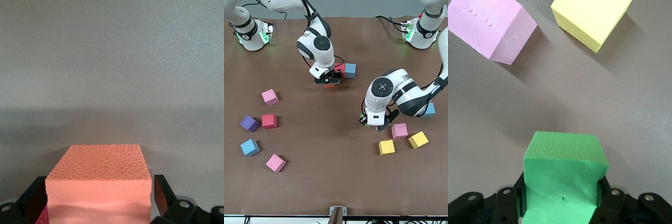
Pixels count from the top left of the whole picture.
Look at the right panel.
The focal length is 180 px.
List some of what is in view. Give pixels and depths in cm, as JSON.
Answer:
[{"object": "yellow block", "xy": [592, 18], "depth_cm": 17.1}, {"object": "green block", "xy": [562, 177], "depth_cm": 12.5}, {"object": "pink block", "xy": [490, 27], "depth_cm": 18.5}]

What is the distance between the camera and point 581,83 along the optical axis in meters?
0.240

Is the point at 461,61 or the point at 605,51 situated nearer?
the point at 605,51

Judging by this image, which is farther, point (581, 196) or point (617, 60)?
point (617, 60)

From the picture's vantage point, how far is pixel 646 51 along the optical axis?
22.3 centimetres

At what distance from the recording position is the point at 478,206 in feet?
0.359

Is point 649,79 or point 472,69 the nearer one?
point 649,79

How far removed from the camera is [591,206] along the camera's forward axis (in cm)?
13.0

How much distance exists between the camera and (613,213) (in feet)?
0.279

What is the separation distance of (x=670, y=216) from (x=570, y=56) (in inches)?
7.87

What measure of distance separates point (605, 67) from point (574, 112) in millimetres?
72

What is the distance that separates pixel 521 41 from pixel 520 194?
17.7 cm

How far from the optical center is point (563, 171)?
12.4 centimetres

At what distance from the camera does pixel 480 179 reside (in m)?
0.282

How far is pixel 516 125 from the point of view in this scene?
261mm

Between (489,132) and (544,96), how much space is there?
0.096 m

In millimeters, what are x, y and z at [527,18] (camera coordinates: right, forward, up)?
(-35, 204, 103)

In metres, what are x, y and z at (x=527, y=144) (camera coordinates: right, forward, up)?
(-0.046, 0.263, -0.047)
